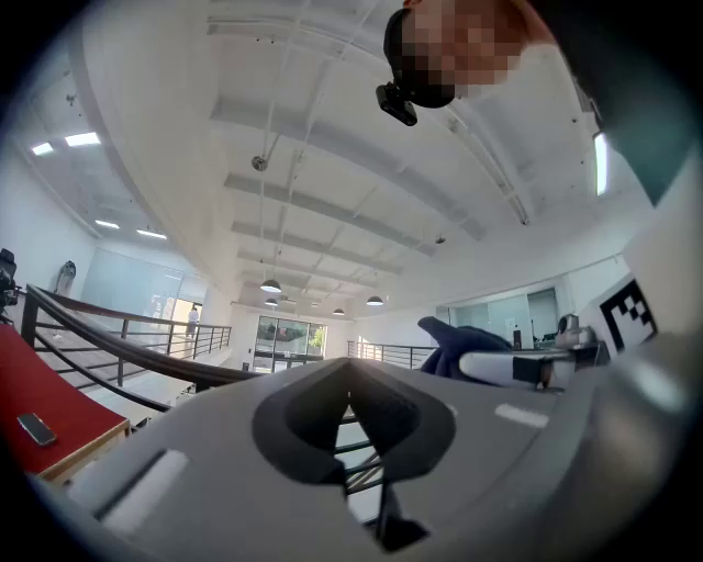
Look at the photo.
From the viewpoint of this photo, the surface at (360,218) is 3.48 metres away.
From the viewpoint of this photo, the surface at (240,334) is 5.83 metres away.
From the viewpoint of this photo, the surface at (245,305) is 5.94 metres away.
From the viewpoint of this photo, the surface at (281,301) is 6.61 metres away.
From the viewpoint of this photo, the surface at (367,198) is 2.92 metres away.
